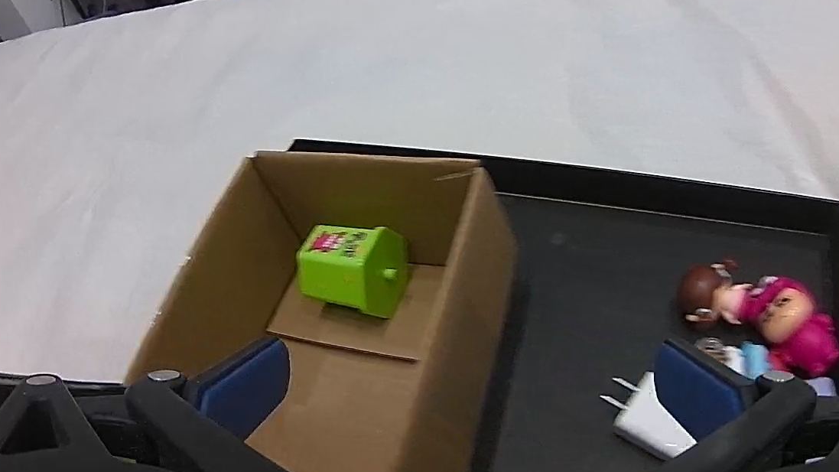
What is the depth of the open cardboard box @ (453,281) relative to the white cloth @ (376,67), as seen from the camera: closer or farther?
closer
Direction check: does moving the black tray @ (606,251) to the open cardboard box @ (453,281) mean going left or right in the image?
left
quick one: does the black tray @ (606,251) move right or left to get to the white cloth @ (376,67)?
left
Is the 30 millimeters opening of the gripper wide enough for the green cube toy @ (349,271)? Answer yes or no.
no
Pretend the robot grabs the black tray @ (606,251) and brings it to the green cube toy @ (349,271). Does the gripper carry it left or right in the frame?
left
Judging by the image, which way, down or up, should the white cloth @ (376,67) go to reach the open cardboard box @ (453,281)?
down
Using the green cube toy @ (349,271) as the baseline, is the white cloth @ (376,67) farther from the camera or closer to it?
farther
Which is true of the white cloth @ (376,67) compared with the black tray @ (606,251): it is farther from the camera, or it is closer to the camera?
farther
